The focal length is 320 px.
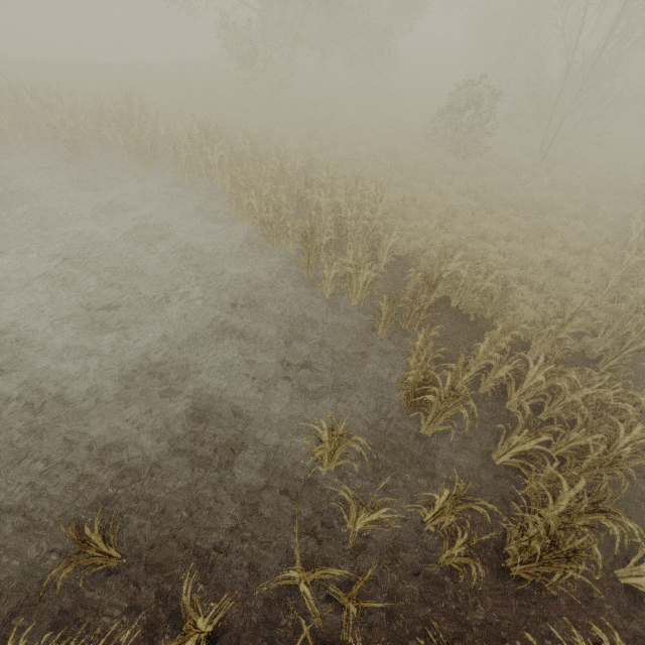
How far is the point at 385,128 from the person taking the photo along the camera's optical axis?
1680 cm

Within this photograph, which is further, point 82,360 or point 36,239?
point 36,239

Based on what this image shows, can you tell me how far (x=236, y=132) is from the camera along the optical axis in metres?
15.5

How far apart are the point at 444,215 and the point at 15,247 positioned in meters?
13.1

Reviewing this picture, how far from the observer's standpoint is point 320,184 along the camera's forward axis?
1063cm

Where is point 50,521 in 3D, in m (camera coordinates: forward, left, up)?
(4.83, 4.07, -2.98)

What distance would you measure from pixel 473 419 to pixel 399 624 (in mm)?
3618

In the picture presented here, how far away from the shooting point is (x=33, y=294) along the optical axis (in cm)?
793

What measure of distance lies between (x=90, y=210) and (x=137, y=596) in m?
11.0

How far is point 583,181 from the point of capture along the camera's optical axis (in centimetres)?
1445

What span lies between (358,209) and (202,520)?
26.6ft

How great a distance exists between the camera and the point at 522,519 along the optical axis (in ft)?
16.1

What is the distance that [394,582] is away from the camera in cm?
465

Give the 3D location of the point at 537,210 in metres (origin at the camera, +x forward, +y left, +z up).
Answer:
(12.46, -8.31, 4.34)

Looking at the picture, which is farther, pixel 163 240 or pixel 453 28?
pixel 453 28

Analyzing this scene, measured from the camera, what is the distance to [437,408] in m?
5.50

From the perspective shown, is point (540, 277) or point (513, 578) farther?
point (540, 277)

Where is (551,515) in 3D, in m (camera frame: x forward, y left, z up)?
(4.05, -2.88, -2.42)

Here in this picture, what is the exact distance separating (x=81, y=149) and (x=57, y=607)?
624 inches

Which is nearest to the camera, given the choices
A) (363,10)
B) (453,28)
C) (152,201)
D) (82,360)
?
(82,360)

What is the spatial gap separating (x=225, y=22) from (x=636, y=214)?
21.4m

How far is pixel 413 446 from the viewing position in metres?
6.03

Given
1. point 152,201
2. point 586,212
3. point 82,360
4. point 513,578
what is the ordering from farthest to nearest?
1. point 586,212
2. point 152,201
3. point 82,360
4. point 513,578
